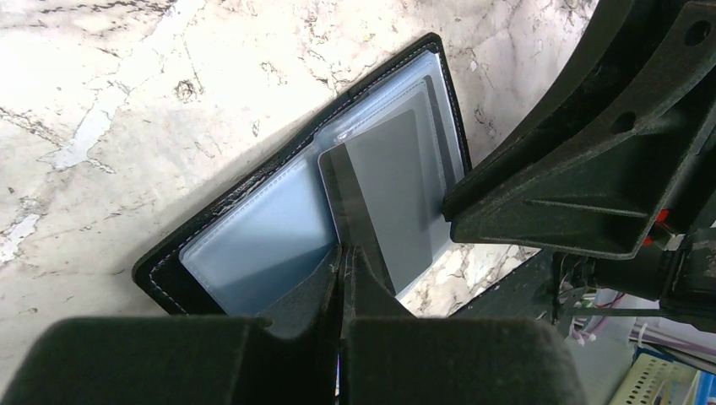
left or right for the card holder at (249,246)
left
